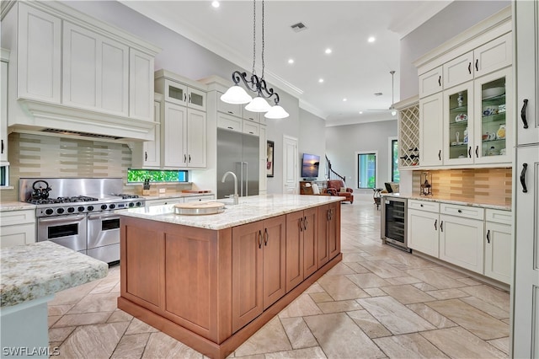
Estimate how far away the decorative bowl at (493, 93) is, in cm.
302.9
